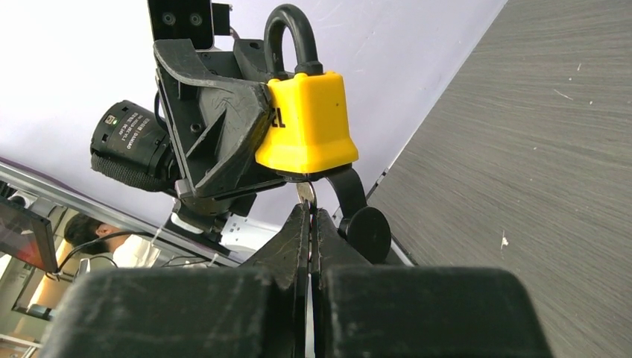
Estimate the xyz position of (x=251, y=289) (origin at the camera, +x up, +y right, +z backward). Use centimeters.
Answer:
(-1.1, -0.7, -3.4)

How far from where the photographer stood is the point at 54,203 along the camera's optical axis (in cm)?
60.3

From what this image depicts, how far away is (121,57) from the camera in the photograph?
569 mm

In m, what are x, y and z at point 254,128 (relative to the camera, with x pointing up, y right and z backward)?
(0.021, -0.025, -0.129)

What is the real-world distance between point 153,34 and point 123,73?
17.50 inches

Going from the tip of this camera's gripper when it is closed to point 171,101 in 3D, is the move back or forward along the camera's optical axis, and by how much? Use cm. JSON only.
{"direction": "forward", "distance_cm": 3.9}

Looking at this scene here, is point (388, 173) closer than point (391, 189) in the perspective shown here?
No

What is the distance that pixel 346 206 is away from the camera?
0.12 meters

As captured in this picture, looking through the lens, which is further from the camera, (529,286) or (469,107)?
(469,107)

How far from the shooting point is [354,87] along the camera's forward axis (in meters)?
0.68

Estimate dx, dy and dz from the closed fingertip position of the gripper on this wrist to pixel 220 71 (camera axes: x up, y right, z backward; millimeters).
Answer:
(88, -61, -61)

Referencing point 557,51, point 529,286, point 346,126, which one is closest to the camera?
point 346,126

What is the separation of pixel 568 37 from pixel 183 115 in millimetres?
526

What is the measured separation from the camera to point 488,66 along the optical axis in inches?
22.30

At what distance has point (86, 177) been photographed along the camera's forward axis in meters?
0.62

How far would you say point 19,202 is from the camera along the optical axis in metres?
0.56

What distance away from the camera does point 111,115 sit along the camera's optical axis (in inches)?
9.83

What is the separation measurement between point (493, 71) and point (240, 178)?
1.756 ft

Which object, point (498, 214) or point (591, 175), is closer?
point (591, 175)

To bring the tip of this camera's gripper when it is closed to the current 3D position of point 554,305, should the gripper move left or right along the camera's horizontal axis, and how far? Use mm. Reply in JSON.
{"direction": "right", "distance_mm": 227}

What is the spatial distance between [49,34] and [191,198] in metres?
0.50

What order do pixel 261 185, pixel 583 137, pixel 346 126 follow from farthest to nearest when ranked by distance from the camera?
1. pixel 583 137
2. pixel 261 185
3. pixel 346 126

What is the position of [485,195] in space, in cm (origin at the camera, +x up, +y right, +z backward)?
(-2.1, 22.7, -43.4)

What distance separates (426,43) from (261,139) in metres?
0.66

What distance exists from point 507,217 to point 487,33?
414 mm

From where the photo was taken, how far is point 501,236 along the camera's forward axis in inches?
15.11

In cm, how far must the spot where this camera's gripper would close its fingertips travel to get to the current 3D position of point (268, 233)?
36.0
